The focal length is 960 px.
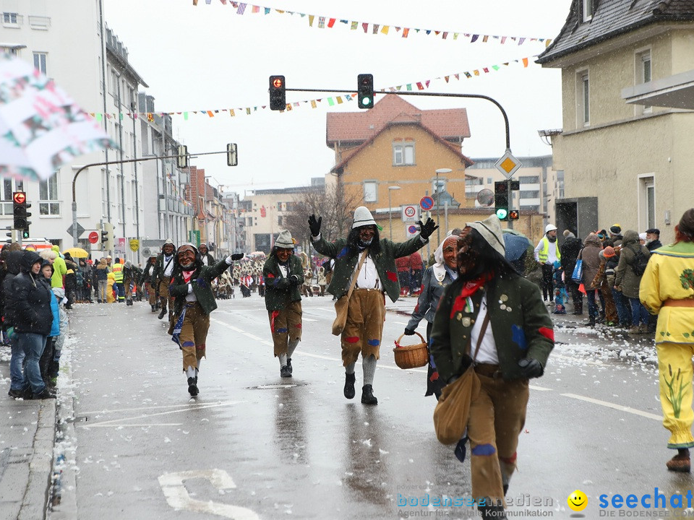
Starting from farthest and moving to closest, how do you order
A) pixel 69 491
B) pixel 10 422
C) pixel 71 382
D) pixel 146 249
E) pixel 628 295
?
pixel 146 249 → pixel 628 295 → pixel 71 382 → pixel 10 422 → pixel 69 491

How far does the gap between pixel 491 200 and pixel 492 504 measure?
24.8 metres

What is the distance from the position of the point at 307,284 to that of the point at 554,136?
1282 centimetres

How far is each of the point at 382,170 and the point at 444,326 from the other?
7079 centimetres

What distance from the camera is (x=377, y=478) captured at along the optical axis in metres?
6.63

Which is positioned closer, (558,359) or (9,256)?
(9,256)

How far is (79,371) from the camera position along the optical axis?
13851 mm

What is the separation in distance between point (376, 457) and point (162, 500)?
175 cm

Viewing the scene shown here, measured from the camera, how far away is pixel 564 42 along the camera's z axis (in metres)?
29.2

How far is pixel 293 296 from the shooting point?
12.0m

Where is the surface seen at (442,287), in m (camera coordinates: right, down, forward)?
(0.88, 0.26, 8.81)

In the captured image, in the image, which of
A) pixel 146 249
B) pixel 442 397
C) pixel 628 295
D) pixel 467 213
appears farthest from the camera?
pixel 467 213

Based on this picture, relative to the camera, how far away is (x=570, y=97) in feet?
96.3

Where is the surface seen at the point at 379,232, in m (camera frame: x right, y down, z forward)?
(0.33, -0.27, 9.71)

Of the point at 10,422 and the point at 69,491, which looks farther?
the point at 10,422

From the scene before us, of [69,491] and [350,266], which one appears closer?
[69,491]

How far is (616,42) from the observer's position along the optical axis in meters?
26.2

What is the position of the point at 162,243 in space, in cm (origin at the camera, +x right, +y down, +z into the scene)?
(-1092, -100, 5679)

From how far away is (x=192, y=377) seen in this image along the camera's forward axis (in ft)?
35.4

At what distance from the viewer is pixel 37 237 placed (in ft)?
165

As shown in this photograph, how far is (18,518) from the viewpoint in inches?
228

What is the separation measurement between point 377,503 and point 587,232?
24.4 meters

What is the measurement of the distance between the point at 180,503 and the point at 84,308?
26.3 metres
